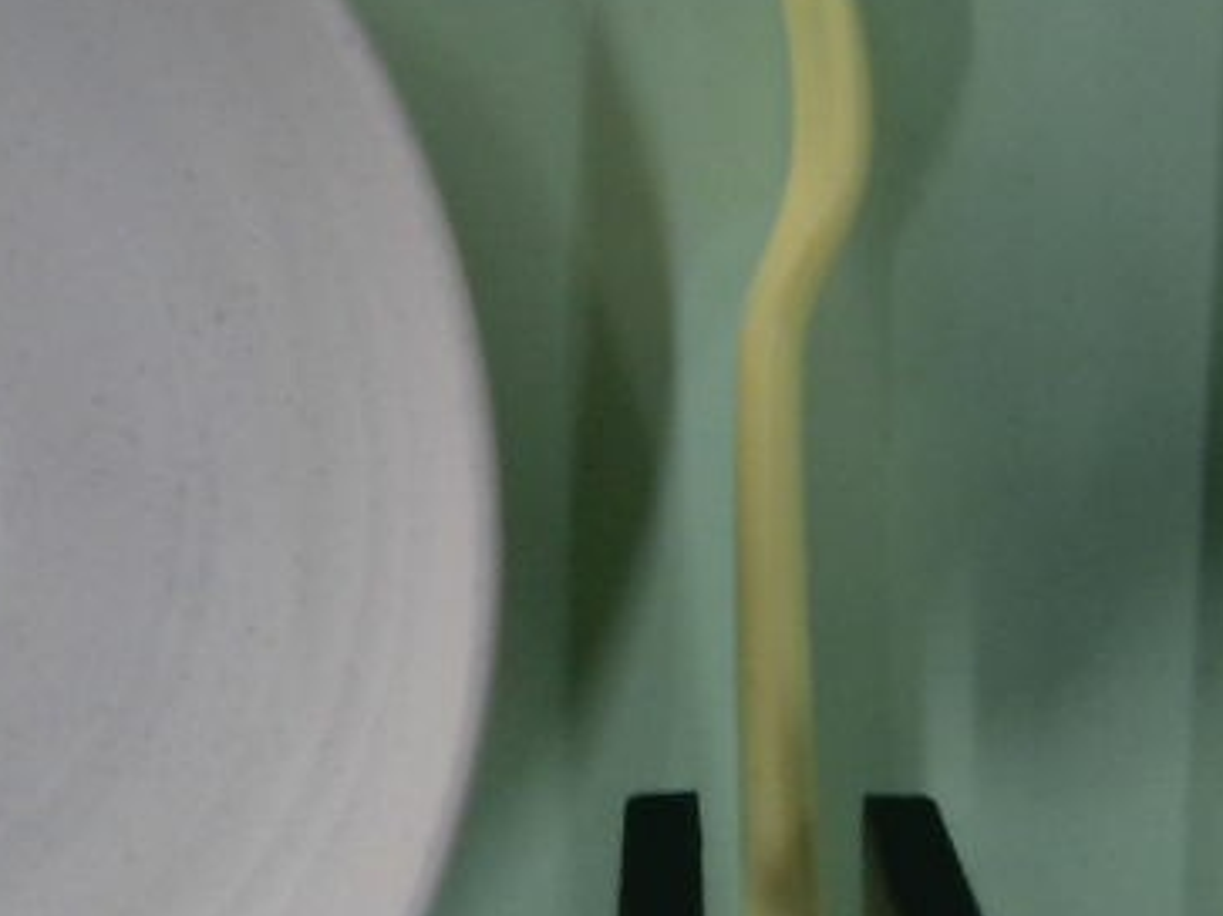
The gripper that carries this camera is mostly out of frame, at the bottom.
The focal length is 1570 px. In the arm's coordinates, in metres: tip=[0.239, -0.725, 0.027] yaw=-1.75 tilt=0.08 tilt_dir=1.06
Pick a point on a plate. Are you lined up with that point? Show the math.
Plate: pixel (45, 439)
Spot straight below the gripper: (781, 855)
Offset right in the picture ≈ -0.082 m
Offset up in the picture ≈ 0.046 m
Picture right, in the arm's axes = (cos(yaw), sin(yaw)) = (cos(-1.75), sin(-1.75)) = (-0.178, -0.984)
Picture up, in the arm's axes = (-sin(yaw), cos(yaw)) = (0.984, -0.178)
Move = offset right * picture right + offset up * picture up = -0.082 * (-0.178, -0.984) + 0.046 * (0.984, -0.178) = (0.060, 0.072) m
Target = tip + move = (0.239, -0.725) + (0.060, 0.072) = (0.299, -0.653) m
Distance to move = sqrt(0.060^2 + 0.072^2) = 0.094 m
Lined up (within 0.02 m)? 0.094 >= 0.02, so no
